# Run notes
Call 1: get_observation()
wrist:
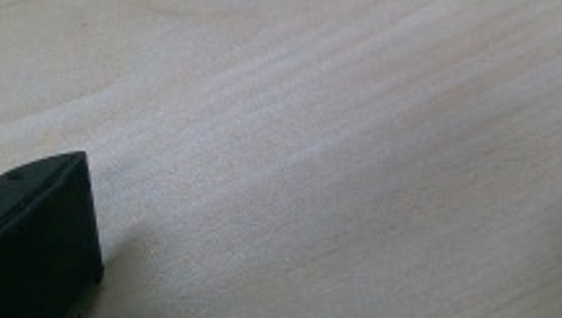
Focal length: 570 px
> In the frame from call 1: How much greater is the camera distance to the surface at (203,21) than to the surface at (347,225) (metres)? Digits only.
0.020
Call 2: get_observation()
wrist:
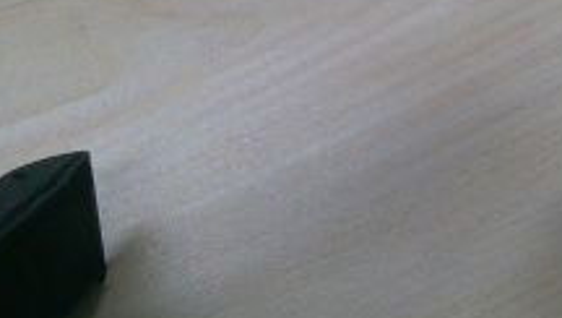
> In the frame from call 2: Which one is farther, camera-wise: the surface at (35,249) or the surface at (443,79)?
surface at (443,79)
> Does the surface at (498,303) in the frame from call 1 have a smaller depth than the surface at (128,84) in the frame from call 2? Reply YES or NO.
YES
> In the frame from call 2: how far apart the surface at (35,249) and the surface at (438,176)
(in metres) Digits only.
0.071
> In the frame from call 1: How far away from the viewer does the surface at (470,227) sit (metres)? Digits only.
0.103
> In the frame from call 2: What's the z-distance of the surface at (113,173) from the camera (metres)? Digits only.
0.113
